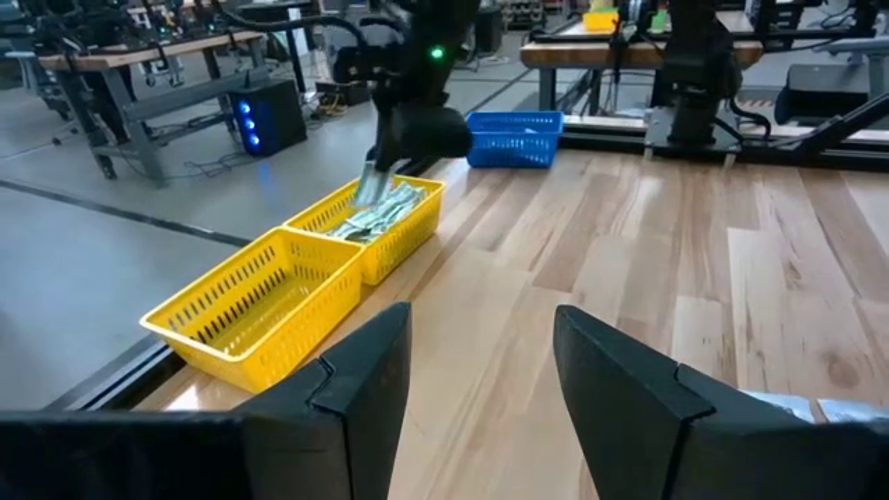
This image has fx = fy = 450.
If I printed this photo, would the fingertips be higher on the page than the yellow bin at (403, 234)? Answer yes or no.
No.
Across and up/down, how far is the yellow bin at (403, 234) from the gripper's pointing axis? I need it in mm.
57 to the left, 84 down
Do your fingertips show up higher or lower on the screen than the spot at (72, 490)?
Higher.
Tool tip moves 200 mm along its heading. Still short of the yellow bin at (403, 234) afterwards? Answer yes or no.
Yes.
